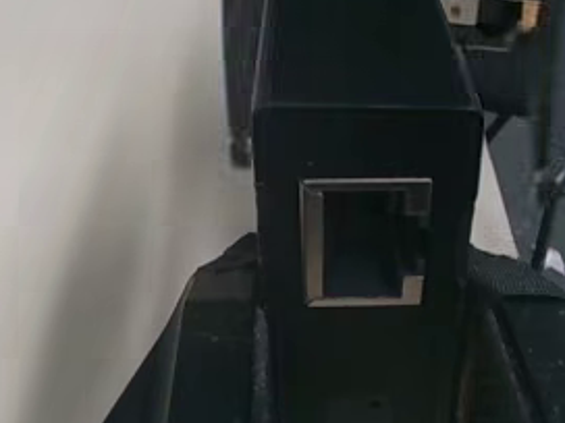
Judging by eye, pixel column 183, row 150 is 0.306 meters from the camera.
The image puts pixel column 449, row 251 at a depth of 0.077 meters.
The distance from pixel column 181, row 309 to pixel column 449, row 251 is 0.026 meters.
Relative to the camera, pixel column 177, row 13 sits at a depth of 0.394 meters.
Looking through the camera, pixel column 181, row 309 is about 0.079 meters away.
Along the camera's viewing axis, pixel column 393, row 5 is 0.094 meters out.
Measured in 3D, the distance from pixel column 337, row 204 to pixel column 393, row 5 is 0.029 meters.
